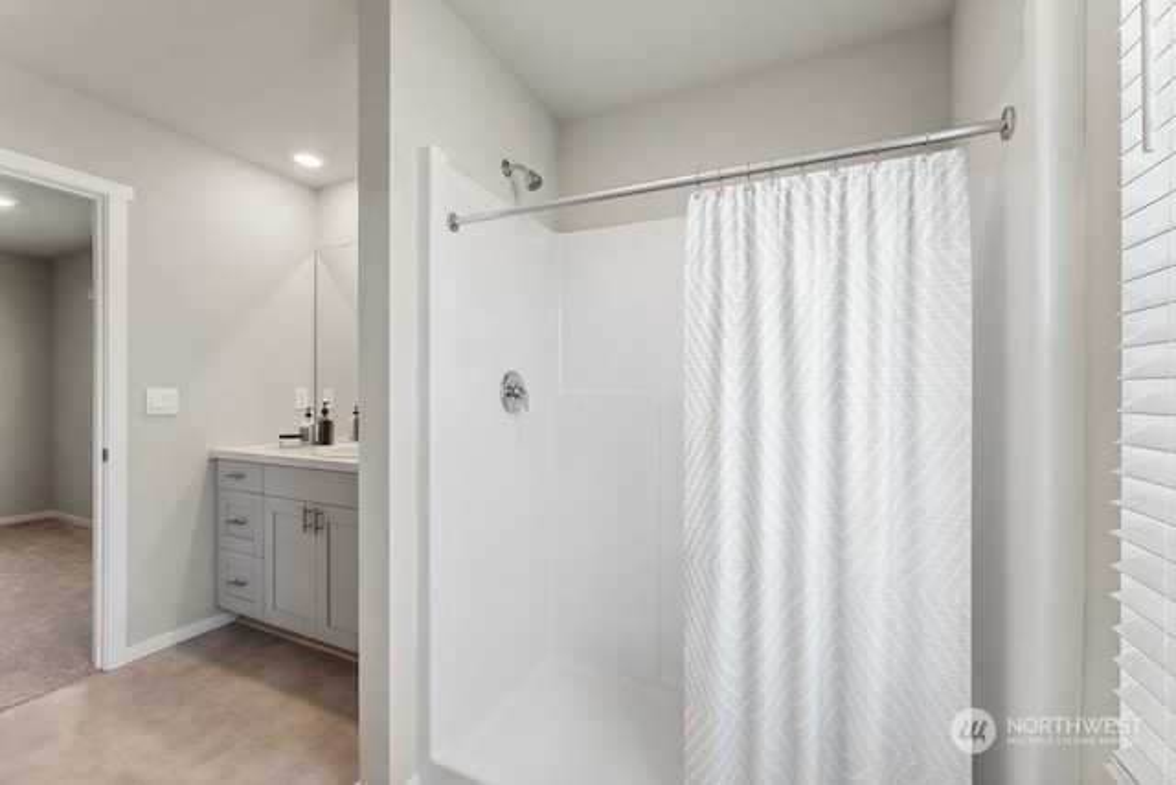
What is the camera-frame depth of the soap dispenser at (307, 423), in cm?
287.9
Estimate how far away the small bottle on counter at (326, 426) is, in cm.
285.4
